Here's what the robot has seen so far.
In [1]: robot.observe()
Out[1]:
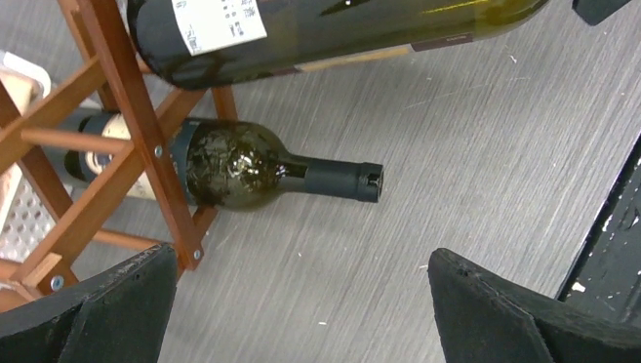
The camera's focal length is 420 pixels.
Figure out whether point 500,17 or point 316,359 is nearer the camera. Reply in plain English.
Pretty sure it's point 500,17.
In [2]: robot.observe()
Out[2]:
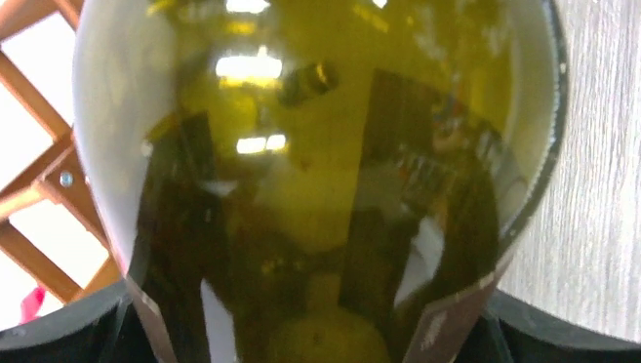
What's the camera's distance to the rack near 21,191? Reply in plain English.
It's roughly 266 millimetres from the lens.
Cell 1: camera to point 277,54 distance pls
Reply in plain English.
I'd say 211 millimetres.
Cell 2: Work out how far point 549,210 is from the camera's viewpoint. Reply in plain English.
It's about 311 millimetres away.
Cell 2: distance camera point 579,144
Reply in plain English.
305 millimetres or so.
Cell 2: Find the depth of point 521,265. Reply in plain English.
The camera is 318 millimetres from point 521,265.
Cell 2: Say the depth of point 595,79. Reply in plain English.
304 millimetres, roughly.
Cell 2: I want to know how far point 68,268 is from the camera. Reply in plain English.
I'd say 510 millimetres.
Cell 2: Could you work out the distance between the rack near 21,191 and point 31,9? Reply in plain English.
My estimate is 156 millimetres.
